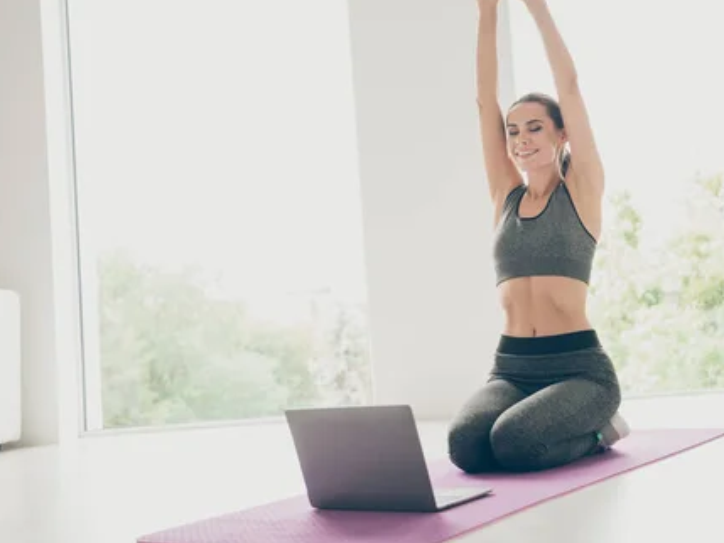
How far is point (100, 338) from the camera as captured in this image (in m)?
4.92

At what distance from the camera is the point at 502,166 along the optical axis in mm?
2747

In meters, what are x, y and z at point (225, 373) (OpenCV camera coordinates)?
(-0.74, 0.56, 5.34)

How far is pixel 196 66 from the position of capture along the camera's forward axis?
5.46 metres

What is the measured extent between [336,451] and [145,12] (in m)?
4.11

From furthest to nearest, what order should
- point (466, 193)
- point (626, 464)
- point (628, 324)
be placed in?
point (628, 324), point (466, 193), point (626, 464)

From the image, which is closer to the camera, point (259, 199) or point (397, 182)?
point (397, 182)

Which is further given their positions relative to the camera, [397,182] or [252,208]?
[252,208]

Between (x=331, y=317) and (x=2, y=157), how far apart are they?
1.74 meters

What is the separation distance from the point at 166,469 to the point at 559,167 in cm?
152

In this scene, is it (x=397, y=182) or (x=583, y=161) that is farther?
(x=397, y=182)

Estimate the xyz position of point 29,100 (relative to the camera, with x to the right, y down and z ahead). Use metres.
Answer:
(-1.55, -0.80, 4.59)

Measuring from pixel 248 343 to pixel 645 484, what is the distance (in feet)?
11.8

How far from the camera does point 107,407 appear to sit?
4.94 meters

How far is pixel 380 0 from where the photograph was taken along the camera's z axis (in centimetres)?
442

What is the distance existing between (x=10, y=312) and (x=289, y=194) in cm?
157

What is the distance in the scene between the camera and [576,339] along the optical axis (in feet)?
8.13

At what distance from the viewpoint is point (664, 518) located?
1.60m

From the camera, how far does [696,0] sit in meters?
4.99

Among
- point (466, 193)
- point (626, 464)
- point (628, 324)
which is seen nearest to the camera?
point (626, 464)

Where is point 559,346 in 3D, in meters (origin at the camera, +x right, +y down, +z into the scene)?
(0.51, 0.19, 2.47)

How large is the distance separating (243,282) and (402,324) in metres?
1.34

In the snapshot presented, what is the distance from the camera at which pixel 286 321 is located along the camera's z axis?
5271mm
